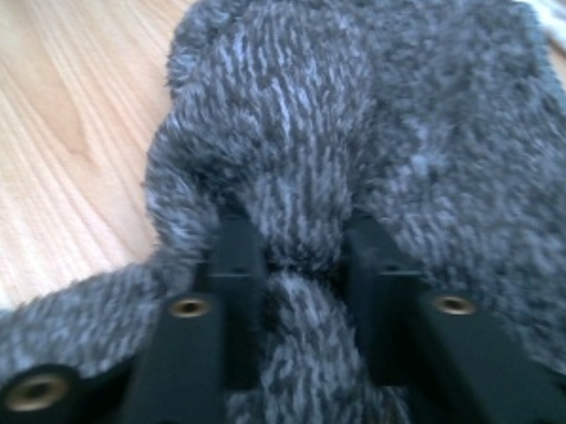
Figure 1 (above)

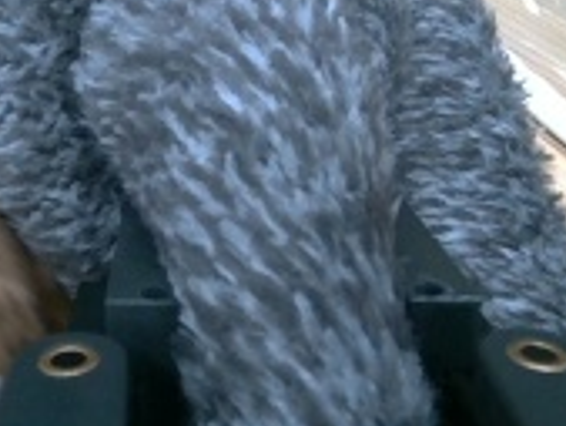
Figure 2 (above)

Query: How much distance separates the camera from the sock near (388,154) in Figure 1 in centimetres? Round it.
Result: Depth: 12 cm.
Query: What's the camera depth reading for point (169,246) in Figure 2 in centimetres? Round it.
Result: About 8 cm.
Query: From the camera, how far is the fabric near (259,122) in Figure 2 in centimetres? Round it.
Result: Maybe 8 cm.
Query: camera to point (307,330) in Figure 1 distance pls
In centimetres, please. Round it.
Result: 8 cm from the camera.
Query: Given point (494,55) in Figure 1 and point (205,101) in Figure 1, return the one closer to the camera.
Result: It looks like point (205,101) in Figure 1 is nearer.
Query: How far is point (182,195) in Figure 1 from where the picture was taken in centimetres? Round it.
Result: That's 10 cm.
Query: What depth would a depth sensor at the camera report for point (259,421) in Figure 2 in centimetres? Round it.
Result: About 7 cm.
